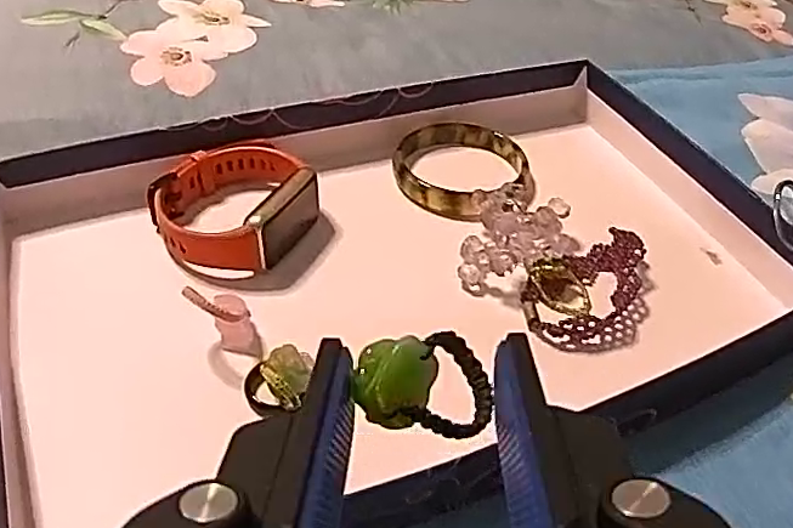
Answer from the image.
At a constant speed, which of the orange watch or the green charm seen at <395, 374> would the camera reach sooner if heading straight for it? the green charm
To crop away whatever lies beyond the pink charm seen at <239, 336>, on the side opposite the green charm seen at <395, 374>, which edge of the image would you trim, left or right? left
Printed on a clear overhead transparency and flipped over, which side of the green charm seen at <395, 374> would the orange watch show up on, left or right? right
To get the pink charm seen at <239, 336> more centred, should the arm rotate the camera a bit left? yes
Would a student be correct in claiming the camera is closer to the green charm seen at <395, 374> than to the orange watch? yes
